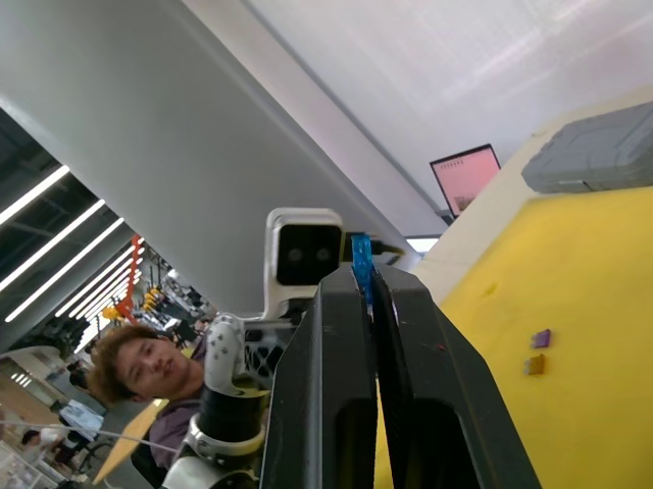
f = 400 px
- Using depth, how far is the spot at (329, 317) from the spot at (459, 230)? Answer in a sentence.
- The vector from the spot at (329, 317) to the spot at (459, 230) has a length of 0.69 meters.
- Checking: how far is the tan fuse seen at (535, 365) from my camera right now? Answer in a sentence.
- The tan fuse seen at (535, 365) sits 0.34 meters from the camera.
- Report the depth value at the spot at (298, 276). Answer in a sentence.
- The spot at (298, 276) is at a depth of 0.24 meters.
